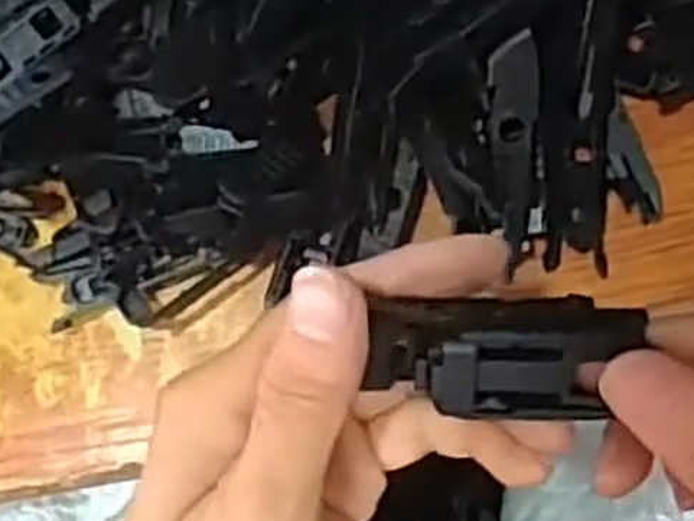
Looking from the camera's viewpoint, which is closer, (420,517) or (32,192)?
(32,192)

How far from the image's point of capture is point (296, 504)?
22.0 centimetres

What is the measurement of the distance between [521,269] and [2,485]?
179 millimetres

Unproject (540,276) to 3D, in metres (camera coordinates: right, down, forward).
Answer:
(0.062, 0.005, 0.359)

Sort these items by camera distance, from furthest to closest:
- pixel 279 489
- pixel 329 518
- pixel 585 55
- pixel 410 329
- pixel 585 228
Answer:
pixel 585 228 → pixel 585 55 → pixel 329 518 → pixel 410 329 → pixel 279 489

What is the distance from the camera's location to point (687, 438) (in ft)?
0.731

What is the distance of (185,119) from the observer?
13.51 inches

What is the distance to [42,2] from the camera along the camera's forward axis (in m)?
0.328

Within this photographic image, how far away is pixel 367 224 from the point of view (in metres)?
0.344

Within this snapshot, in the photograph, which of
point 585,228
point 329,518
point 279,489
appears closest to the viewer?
point 279,489

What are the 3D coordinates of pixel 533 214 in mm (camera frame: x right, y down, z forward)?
(57, -14, 342)

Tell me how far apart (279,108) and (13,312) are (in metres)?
0.109

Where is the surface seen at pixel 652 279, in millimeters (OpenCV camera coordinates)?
(99, 6, 359)

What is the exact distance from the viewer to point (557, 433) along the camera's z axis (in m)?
0.255

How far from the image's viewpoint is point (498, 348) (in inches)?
9.17

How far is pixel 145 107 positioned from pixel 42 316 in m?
0.075

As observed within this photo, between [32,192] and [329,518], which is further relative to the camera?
[32,192]

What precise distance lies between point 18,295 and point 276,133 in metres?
0.101

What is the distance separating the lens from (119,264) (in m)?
0.343

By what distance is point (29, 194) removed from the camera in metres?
0.368

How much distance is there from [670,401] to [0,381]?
223 millimetres

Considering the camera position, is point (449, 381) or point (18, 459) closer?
point (449, 381)

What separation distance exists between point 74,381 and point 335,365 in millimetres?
160
